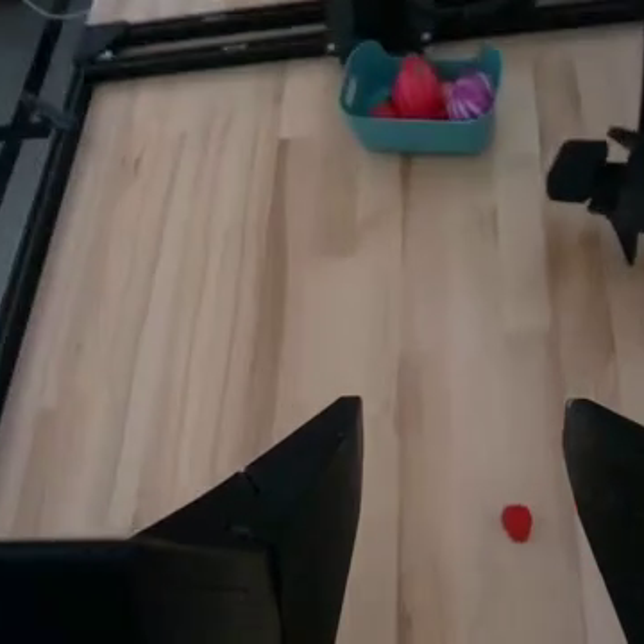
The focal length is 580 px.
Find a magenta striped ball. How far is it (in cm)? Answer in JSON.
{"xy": [471, 90], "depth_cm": 55.2}
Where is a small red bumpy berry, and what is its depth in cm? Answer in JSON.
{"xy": [516, 516], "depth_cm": 44.0}
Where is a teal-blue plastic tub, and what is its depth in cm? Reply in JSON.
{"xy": [389, 135], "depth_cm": 57.5}
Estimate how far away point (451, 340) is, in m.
0.518
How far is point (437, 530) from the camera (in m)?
0.457
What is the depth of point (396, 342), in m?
0.525
